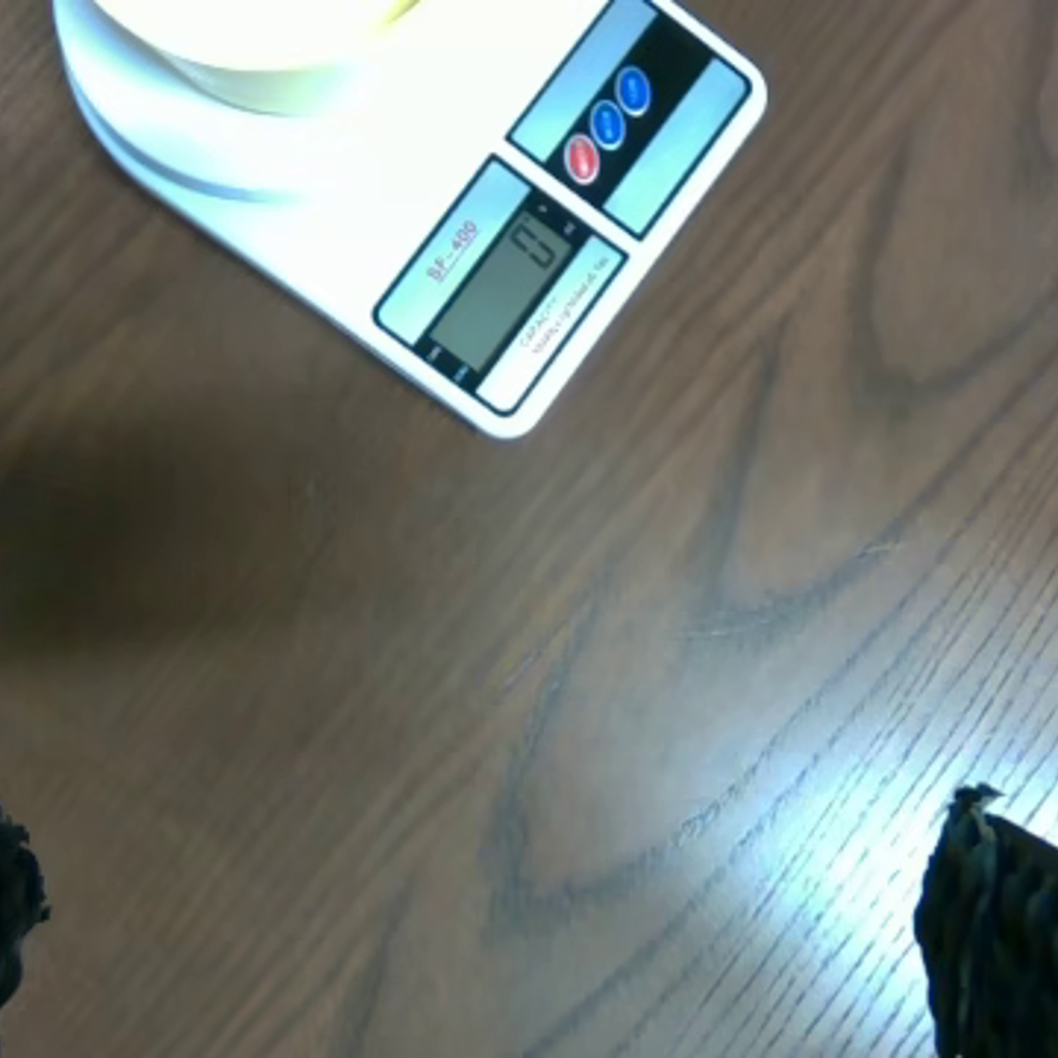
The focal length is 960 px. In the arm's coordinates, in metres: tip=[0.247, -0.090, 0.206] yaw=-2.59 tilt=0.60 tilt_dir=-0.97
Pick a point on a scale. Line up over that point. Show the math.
Scale: pixel (459, 207)
Spot straight below the gripper: (502, 726)
Offset right in the picture ≈ -0.015 m
Offset up in the picture ≈ 0.163 m
Picture right, in the arm's axes = (cos(yaw), sin(yaw)) = (cos(-2.59), sin(-2.59)) = (-0.852, -0.524)
Picture up, in the arm's axes = (-sin(yaw), cos(yaw)) = (0.524, -0.852)
Move = offset right × picture right + offset up × picture up = -0.015 × (-0.852, -0.524) + 0.163 × (0.524, -0.852) = (0.098, -0.131) m
Target = tip + move = (0.247, -0.090) + (0.098, -0.131) = (0.345, -0.221) m
Length of the move = √(0.098² + (-0.131)²) = 0.164 m
Lined up before the move (within 0.02 m)? 0.164 ≥ 0.02, so no
